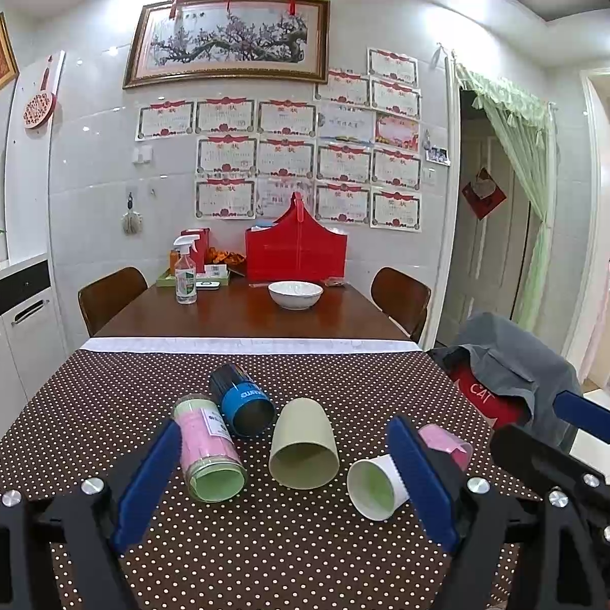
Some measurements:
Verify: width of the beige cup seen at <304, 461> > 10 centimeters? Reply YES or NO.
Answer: NO
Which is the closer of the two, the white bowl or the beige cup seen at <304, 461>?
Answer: beige cup
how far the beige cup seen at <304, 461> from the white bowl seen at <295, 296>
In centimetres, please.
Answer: 58.5
